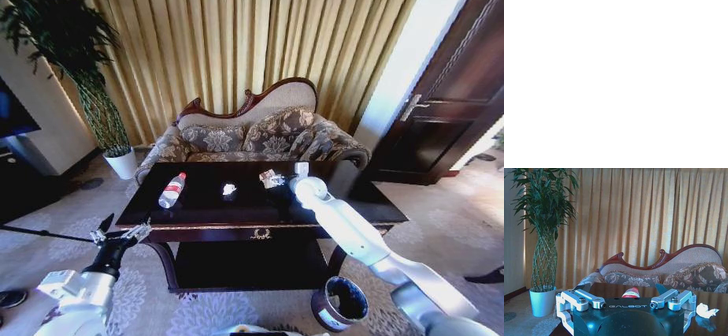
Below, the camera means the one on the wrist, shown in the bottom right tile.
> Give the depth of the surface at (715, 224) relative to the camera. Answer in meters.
about 2.35 m
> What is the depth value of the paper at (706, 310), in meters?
about 0.46 m
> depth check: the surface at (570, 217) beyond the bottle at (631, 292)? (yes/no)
yes
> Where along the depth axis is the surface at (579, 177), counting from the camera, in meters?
about 2.41 m
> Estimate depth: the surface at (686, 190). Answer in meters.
about 2.33 m
